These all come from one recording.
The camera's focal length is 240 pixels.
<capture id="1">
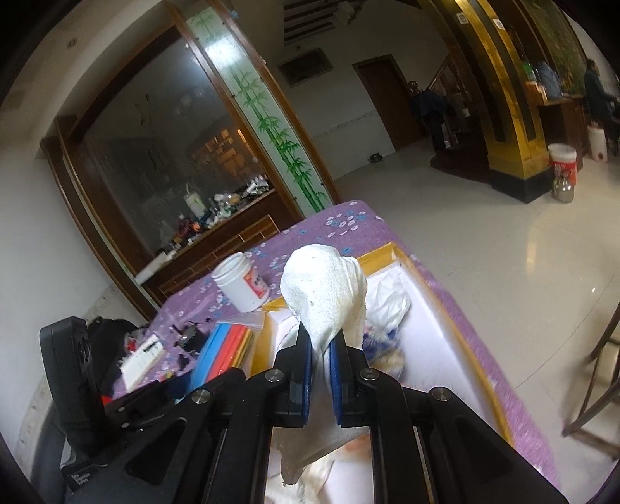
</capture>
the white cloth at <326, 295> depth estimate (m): 0.11
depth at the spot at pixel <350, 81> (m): 3.50
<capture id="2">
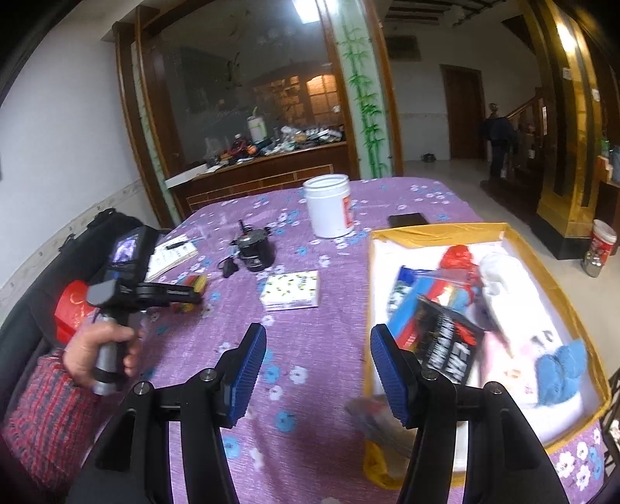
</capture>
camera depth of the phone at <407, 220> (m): 0.45
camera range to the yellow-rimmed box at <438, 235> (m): 0.32
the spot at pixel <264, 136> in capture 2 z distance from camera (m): 1.28
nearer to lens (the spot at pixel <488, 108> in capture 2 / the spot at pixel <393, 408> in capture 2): spot at pixel <393, 408> in capture 2
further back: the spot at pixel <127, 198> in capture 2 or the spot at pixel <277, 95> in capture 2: spot at pixel <127, 198> in capture 2
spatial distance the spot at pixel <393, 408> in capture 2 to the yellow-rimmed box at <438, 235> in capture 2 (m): 0.31
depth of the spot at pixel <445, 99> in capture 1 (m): 2.20
